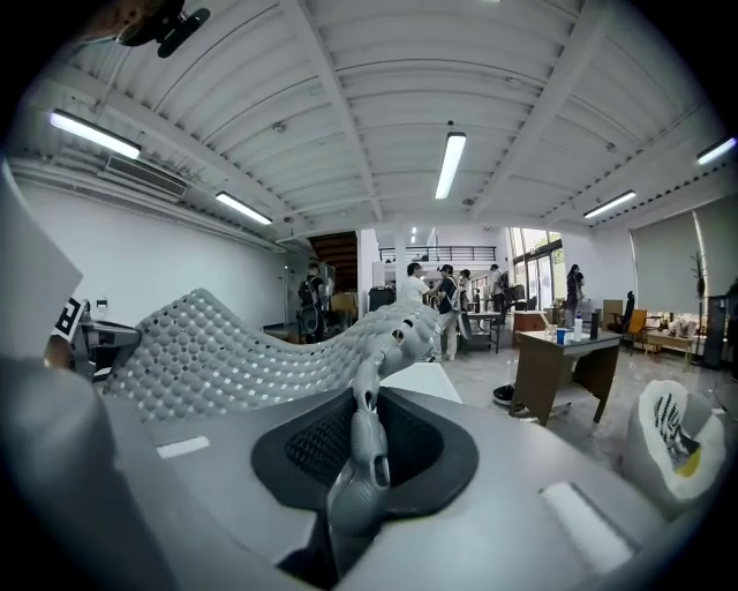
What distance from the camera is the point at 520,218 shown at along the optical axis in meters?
2.75

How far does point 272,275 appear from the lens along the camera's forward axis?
4491 mm

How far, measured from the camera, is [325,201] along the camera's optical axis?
2.85 metres

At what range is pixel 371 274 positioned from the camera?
474.7cm

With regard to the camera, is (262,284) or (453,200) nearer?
(453,200)

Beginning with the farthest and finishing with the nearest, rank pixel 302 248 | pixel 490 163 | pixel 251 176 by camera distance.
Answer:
pixel 302 248 → pixel 251 176 → pixel 490 163

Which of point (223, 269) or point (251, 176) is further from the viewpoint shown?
point (223, 269)

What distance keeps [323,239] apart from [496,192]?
3694mm

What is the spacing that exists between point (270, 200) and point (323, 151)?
49.99 inches

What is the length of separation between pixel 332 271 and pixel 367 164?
2627 mm

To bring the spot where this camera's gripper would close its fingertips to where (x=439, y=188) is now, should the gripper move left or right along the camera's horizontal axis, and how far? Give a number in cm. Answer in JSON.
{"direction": "right", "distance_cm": 93.0}

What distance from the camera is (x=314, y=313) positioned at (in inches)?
107.97

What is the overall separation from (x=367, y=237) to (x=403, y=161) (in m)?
2.39

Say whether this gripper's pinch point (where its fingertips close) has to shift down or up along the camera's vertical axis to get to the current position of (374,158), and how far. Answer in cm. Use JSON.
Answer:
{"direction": "up", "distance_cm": 181.7}

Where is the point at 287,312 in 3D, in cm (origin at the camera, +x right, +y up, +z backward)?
(-242.6, -42.0, -490.9)

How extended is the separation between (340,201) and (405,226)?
1.39 m

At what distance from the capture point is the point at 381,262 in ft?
16.75

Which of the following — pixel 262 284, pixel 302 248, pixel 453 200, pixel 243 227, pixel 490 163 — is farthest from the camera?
pixel 302 248

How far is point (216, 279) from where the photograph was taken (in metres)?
2.84

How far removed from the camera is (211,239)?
8.776 feet

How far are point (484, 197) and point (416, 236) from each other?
2.64 meters

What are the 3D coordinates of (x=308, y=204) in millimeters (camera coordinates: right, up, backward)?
(-1127, 1724, -2917)

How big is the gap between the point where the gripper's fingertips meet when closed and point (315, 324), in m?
2.81

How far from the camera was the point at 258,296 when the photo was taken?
400.2 centimetres

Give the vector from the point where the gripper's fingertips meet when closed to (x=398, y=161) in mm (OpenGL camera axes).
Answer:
(380, 1820, -1796)

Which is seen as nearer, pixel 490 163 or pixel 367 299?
pixel 490 163

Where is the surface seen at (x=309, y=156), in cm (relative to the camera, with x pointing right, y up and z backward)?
(-74.0, 175.5, -175.6)
